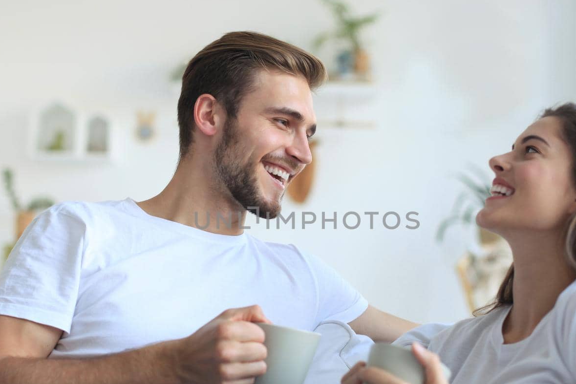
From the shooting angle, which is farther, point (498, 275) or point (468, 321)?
point (498, 275)

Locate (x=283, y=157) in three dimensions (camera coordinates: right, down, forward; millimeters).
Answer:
(-11, -87, 1671)

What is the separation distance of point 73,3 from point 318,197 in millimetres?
1712

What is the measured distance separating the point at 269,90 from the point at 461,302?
6.77ft

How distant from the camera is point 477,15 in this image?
357 centimetres

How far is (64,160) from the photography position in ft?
11.8

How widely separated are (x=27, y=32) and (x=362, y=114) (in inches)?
74.1

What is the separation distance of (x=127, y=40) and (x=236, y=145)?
228 centimetres

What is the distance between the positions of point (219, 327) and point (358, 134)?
8.65 ft

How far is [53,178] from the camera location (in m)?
3.63

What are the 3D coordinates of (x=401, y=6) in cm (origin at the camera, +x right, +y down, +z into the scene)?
(61, -100, 362)

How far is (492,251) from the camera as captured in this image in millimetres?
3236

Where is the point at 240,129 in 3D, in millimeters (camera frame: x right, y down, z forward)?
(-117, -155, 1673)

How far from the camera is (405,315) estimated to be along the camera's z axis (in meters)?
3.39

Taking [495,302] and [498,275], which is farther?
[498,275]

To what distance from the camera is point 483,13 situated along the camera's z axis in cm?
357

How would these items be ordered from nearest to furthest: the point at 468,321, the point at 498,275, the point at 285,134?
the point at 468,321 → the point at 285,134 → the point at 498,275

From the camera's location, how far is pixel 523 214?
43.6 inches

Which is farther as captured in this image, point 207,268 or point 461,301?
point 461,301

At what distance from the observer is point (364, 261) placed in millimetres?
3450

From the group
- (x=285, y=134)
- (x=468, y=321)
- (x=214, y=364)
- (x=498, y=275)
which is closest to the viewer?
(x=214, y=364)

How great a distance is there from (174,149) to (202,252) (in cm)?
224

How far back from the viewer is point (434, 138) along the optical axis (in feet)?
11.5
